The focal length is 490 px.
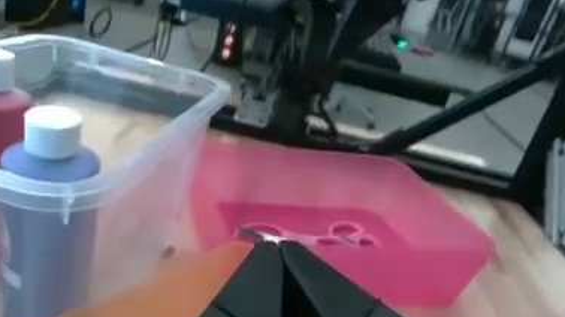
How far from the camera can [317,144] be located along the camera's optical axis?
732mm

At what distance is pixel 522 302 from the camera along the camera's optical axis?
0.494 m

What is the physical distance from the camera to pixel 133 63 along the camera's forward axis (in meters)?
0.414

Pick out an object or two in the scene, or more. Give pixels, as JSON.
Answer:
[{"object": "clear bin", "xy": [126, 66]}]

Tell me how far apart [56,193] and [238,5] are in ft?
3.371

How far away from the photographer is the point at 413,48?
154.0 cm

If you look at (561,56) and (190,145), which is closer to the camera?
(190,145)

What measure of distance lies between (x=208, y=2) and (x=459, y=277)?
926 millimetres

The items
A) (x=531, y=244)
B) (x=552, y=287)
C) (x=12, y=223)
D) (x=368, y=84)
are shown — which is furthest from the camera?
(x=368, y=84)

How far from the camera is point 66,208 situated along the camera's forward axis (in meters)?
0.194

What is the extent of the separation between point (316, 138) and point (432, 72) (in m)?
0.638

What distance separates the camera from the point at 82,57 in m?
0.421

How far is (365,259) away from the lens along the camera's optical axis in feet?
1.280

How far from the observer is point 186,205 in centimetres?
48.1

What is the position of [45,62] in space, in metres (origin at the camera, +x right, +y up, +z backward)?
(-0.211, 0.086, -0.415)

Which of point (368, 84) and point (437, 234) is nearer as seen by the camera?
point (437, 234)

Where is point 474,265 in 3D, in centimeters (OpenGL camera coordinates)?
(16.8, -9.5, -44.1)

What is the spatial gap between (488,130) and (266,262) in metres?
4.478
